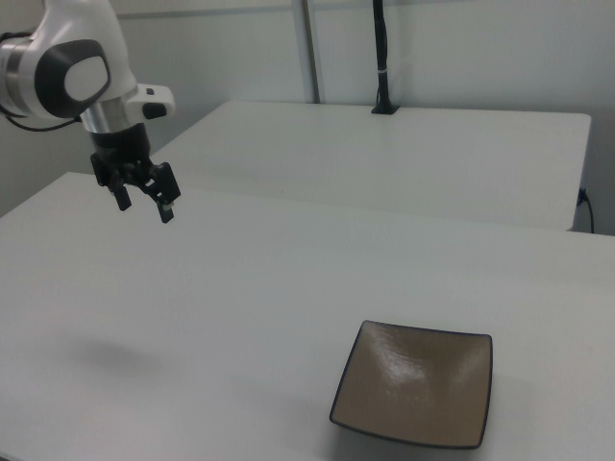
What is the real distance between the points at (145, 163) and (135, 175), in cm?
2.6
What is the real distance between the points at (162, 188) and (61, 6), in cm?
27.8
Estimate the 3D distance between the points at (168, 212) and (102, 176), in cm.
12.6
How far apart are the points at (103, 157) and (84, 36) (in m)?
0.192
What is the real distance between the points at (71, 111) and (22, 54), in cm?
8.3
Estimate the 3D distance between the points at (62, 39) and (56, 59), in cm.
3.4
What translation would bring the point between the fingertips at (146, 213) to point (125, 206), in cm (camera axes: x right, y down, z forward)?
-3.9, -1.2, 1.5
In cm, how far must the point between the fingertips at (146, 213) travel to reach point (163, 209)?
5.7
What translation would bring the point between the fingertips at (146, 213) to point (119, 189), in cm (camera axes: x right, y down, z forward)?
-4.3, -3.9, -0.4
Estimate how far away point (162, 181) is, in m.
0.869
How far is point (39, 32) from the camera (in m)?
0.705
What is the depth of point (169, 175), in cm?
87.9
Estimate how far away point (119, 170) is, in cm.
89.4
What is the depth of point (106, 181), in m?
0.946
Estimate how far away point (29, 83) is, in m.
0.682
